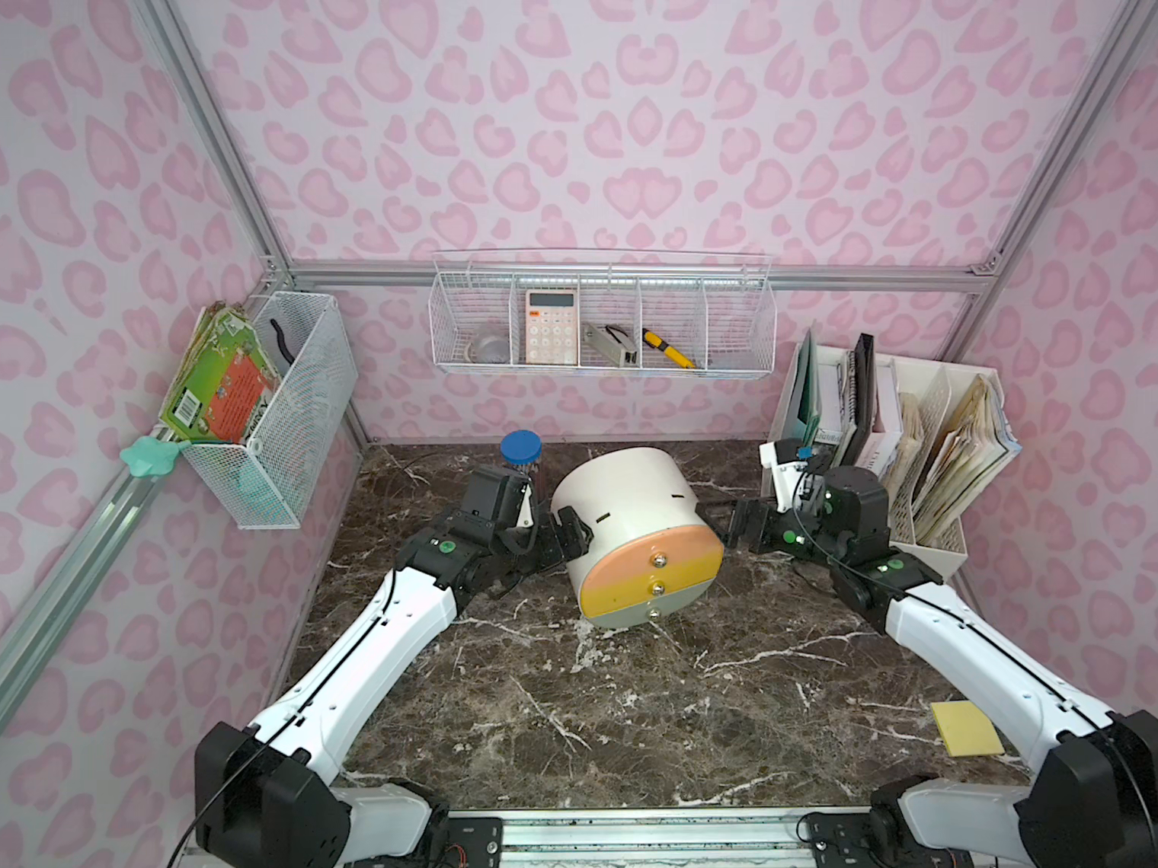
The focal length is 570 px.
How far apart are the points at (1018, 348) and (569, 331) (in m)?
0.75
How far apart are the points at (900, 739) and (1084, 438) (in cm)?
51.4
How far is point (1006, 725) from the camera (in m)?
0.47
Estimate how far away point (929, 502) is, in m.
0.98
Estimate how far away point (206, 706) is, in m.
0.81
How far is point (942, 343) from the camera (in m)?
1.09
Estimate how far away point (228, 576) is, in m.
0.86
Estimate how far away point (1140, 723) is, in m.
0.42
